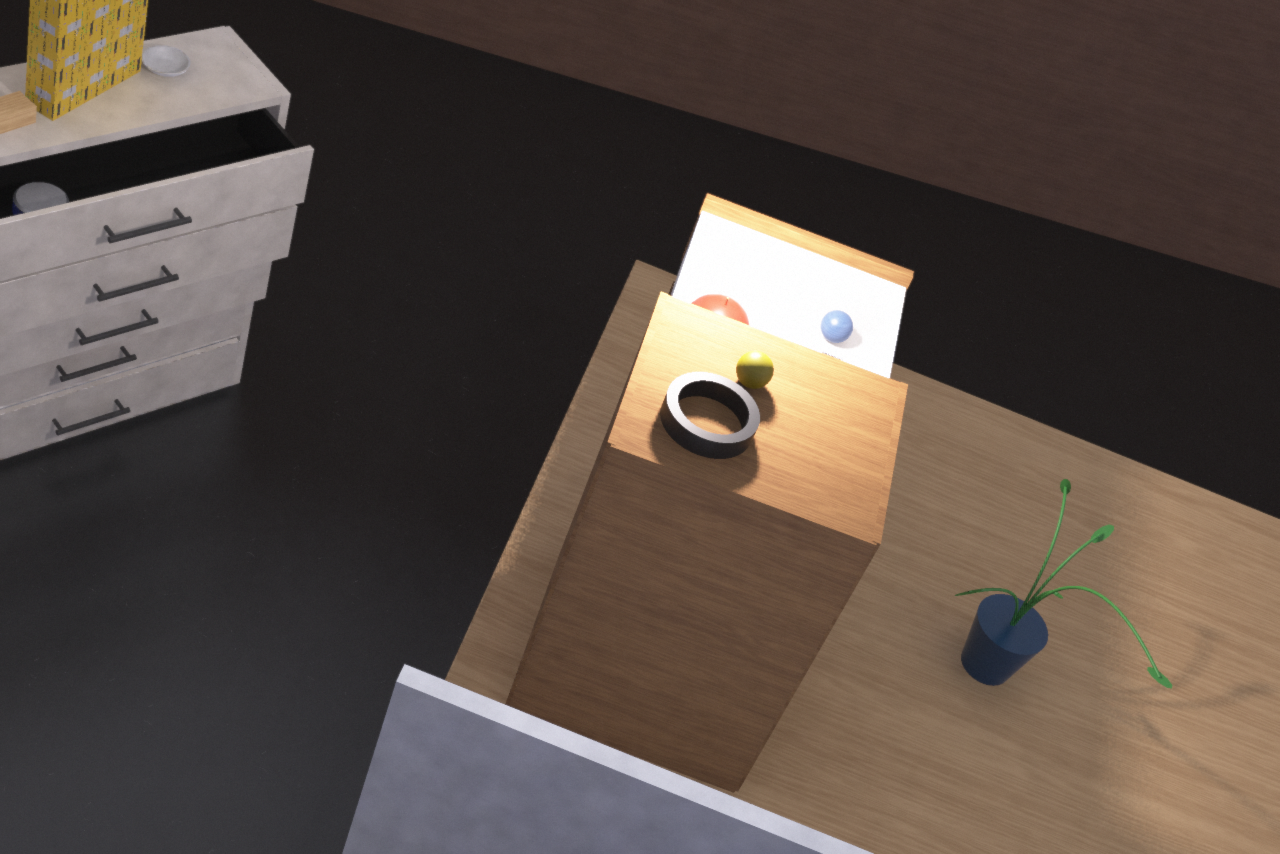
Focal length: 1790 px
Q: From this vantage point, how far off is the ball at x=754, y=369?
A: 1.85 metres
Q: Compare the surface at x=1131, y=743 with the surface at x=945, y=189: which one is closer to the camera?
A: the surface at x=1131, y=743
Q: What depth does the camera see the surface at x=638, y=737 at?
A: 2.05 metres
